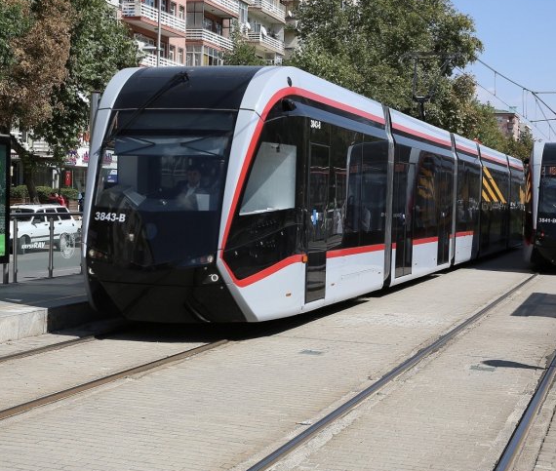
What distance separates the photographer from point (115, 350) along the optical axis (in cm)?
1137

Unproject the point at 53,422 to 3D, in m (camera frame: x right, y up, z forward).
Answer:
(-1.64, -1.36, 7.64)

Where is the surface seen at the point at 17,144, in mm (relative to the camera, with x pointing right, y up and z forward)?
(-8392, 2917, 33867)

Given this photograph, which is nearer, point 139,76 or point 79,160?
point 139,76

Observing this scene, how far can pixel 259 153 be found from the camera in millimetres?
11631

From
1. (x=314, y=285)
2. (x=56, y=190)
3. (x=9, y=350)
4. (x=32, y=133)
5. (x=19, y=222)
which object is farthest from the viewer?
(x=56, y=190)

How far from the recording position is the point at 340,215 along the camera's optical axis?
1416cm

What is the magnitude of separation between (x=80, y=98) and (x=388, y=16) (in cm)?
2650

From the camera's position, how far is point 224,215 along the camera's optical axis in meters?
11.2

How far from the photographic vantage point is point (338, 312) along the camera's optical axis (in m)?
15.6

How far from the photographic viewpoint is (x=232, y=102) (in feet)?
38.2

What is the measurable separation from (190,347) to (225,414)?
360cm

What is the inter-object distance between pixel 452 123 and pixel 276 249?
49.8 m

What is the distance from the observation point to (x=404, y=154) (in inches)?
707

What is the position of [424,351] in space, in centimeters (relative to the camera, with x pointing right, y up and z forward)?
(162, -128, 1152)

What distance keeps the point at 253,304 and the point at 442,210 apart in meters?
10.6

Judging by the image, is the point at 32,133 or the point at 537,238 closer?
the point at 537,238

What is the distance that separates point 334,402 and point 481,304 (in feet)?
29.0

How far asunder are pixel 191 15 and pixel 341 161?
51.9 metres

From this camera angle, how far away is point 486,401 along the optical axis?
29.5 feet

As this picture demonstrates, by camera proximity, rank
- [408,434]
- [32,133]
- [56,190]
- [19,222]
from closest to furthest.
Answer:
[408,434], [19,222], [32,133], [56,190]

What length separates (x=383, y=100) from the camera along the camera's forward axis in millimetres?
47694

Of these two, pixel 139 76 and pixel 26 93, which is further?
pixel 26 93
